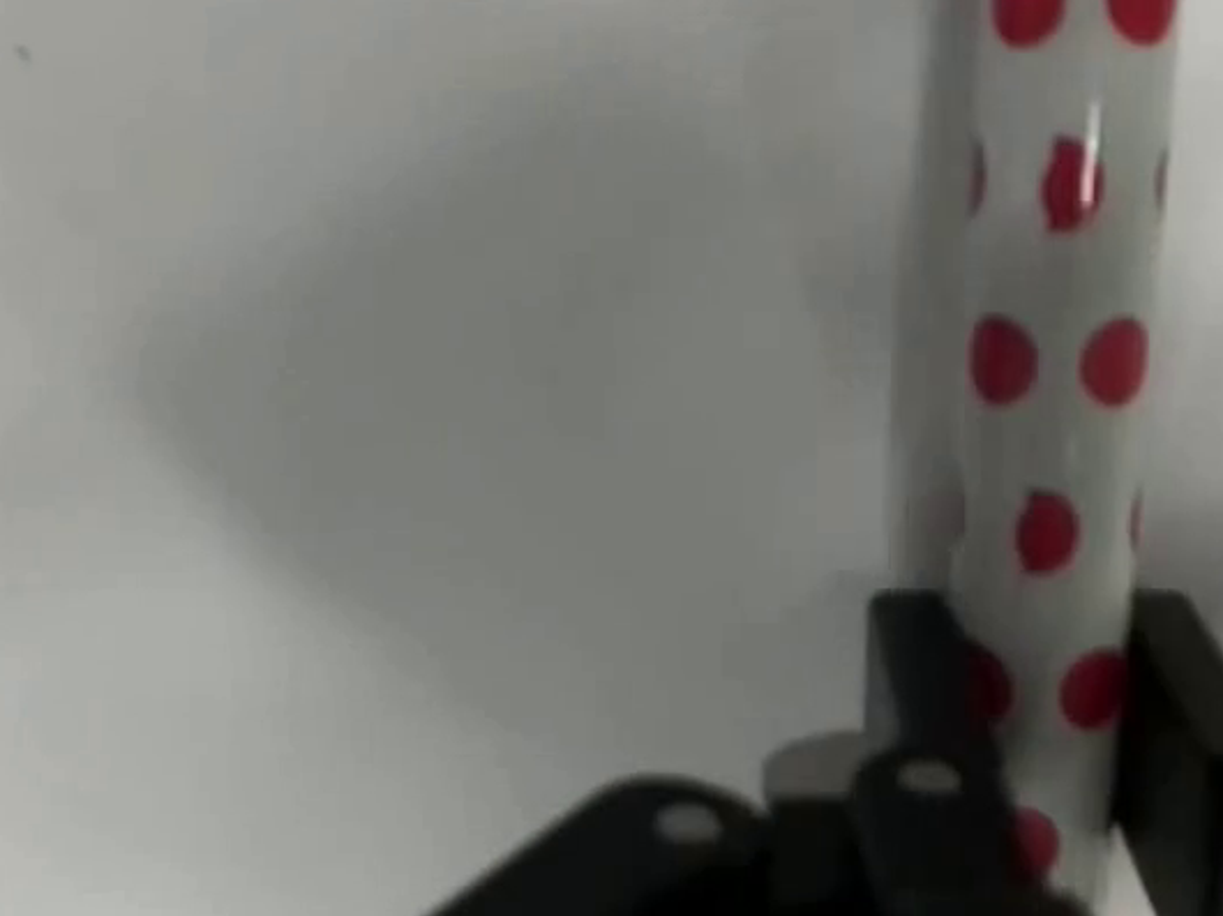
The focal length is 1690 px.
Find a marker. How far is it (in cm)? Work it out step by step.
Pixel: (1076, 271)
Edges: (961, 346), (1150, 360)
Span in the image = √((1150 − 961)² + (360 − 346)²) = 190 px
Real span ≈ 1.7 cm
Depth = focal length × real span / span in the image = 1690 × 1.7 / 190 = 15.1 cm
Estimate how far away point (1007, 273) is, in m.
0.153
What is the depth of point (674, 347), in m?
0.172
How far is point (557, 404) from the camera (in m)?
0.174
